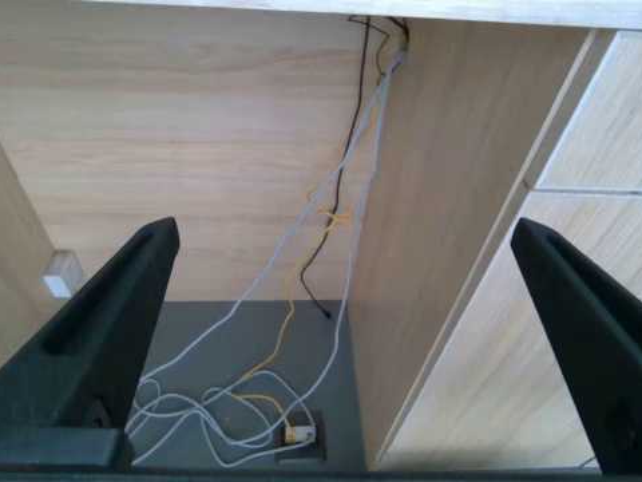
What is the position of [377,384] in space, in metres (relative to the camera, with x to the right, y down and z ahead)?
(0.112, 0.284, 0.885)

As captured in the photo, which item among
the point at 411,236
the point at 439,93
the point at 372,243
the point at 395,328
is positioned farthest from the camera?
the point at 372,243

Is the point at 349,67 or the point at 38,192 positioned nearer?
the point at 349,67

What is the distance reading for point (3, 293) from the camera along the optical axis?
0.869 metres

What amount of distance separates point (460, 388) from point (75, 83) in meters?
0.809

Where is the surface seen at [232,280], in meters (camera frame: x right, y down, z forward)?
(-0.232, 0.106, 1.185)

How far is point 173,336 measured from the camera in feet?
3.781

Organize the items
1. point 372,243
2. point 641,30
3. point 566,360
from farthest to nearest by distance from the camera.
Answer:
point 372,243, point 641,30, point 566,360

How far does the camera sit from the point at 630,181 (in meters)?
0.365

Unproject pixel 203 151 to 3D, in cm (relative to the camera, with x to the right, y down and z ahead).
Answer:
(-23.4, -17.6, 91.0)

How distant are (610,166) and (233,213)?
791 mm

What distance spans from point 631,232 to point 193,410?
36.76 inches

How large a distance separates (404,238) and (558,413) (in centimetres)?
36.6

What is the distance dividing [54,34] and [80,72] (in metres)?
0.068

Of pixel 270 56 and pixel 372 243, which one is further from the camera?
pixel 372 243

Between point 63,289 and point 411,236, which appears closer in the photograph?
point 411,236

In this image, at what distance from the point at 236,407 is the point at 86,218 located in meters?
0.550

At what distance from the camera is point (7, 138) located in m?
0.868

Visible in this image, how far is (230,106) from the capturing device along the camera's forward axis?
84.3cm

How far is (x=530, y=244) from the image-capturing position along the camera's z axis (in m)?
0.125

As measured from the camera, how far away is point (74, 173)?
93.1 centimetres

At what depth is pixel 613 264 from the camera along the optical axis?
1.447 ft

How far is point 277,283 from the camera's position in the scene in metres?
1.202
